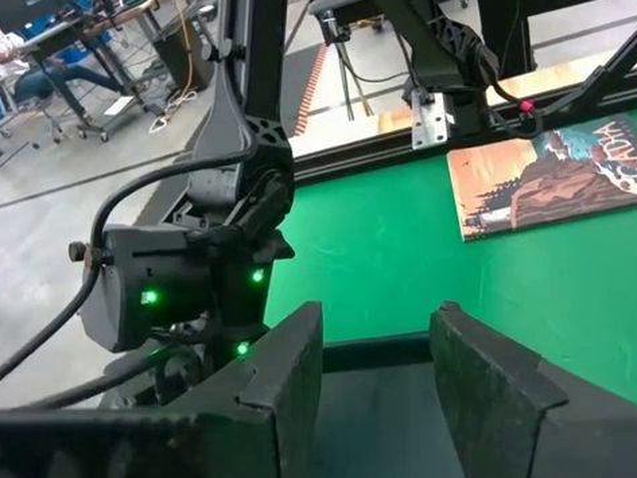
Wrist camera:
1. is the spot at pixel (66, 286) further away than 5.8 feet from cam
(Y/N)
Y.
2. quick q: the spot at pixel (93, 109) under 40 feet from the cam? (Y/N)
Y.
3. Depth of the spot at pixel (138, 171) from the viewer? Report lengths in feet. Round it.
~11 feet.
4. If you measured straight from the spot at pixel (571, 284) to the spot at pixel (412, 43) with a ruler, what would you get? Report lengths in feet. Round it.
~1 foot.
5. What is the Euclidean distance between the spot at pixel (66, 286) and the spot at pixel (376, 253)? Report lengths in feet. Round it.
~8 feet.
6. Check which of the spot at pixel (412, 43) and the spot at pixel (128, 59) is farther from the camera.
The spot at pixel (128, 59).
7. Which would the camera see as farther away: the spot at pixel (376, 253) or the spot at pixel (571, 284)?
The spot at pixel (376, 253).
